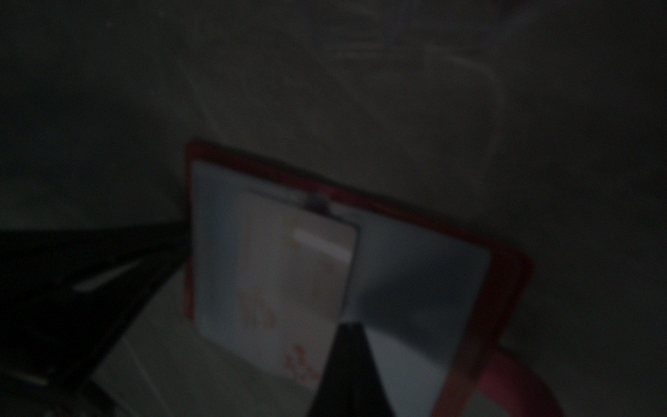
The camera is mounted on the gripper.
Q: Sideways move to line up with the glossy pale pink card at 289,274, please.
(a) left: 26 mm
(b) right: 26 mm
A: a
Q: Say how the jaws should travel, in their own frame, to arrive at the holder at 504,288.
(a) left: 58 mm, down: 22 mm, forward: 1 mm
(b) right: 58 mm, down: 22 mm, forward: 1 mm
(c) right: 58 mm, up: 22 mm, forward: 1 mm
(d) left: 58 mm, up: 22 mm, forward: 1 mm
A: c
